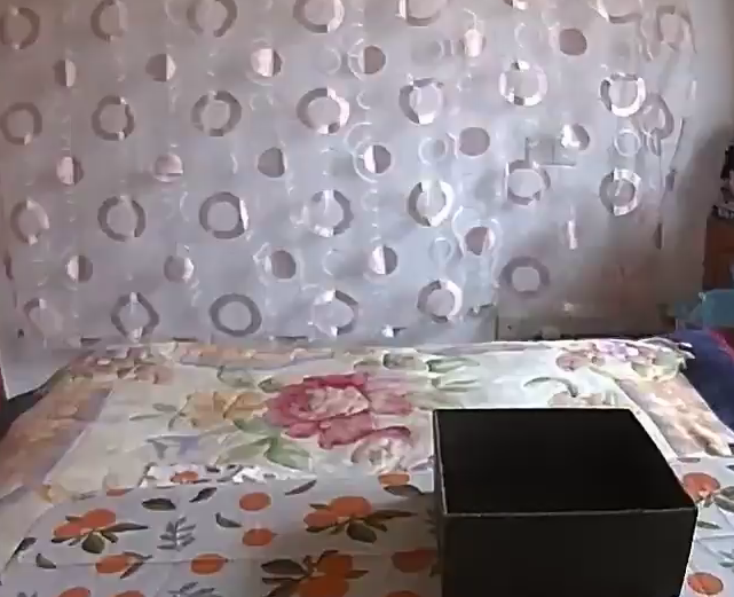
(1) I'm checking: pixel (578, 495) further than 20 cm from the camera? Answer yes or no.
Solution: Yes.
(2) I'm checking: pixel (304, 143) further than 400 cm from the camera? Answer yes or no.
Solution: No.
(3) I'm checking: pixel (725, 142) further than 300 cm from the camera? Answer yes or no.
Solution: No.
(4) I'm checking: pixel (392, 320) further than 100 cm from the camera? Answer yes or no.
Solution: Yes.
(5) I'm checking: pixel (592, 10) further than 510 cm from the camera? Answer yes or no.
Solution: No.
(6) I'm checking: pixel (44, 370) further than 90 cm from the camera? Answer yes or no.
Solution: Yes.
